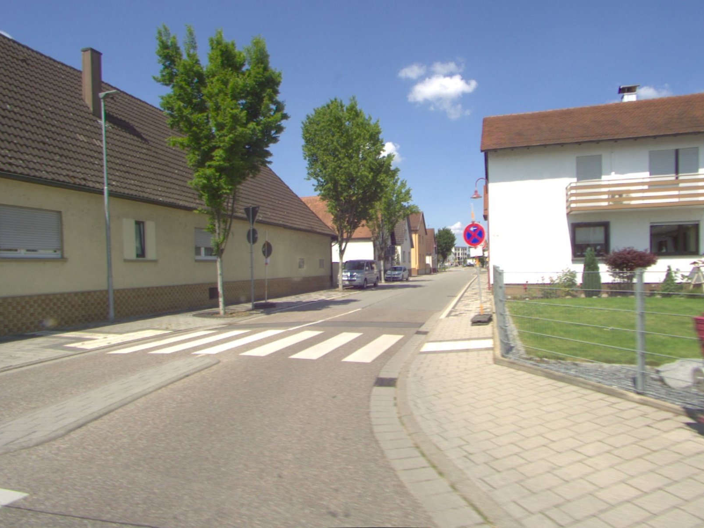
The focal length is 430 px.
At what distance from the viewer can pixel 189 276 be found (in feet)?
56.5

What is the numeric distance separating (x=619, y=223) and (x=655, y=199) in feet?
5.61

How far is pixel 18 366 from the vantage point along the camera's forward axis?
783 centimetres

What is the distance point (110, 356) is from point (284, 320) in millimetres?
5510

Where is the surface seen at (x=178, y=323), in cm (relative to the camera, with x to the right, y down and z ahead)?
(-505, 169, 1292)

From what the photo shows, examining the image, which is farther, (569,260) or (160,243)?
(569,260)

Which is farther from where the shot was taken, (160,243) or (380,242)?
(380,242)

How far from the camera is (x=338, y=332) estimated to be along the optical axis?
10.5 m

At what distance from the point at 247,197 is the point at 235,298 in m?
5.60

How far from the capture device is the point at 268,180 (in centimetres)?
2769

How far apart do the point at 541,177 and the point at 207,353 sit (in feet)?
50.9

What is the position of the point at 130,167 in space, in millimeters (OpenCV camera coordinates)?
(-7726, -3230, 15623)

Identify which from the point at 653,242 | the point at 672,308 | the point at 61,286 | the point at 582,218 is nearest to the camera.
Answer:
the point at 672,308

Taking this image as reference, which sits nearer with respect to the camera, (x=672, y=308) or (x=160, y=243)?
(x=672, y=308)

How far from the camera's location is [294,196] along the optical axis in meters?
30.1

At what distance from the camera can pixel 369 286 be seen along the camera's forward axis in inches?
1271

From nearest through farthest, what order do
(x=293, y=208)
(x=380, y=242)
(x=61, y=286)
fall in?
(x=61, y=286) → (x=293, y=208) → (x=380, y=242)

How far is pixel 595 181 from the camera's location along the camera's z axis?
17.5 m

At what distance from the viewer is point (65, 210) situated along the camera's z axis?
12.5 meters

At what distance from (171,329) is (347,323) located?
4.74m

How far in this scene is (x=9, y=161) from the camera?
1110 centimetres

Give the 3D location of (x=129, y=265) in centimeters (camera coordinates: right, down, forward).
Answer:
(-718, 6, 1444)

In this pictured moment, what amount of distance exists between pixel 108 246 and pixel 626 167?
63.1 feet
